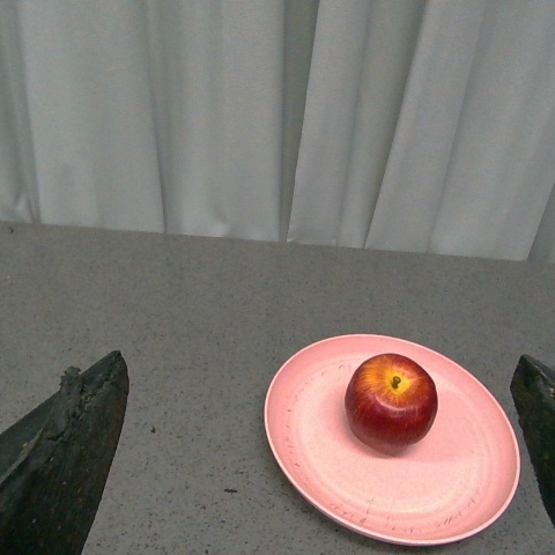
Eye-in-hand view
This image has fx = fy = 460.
Do you disagree or agree: the gripper isn't to the left of the apple in the wrist camera image.
Disagree.

Should someone push the apple leftward, as the camera sees it, to bring it within the gripper's reach?
Yes.

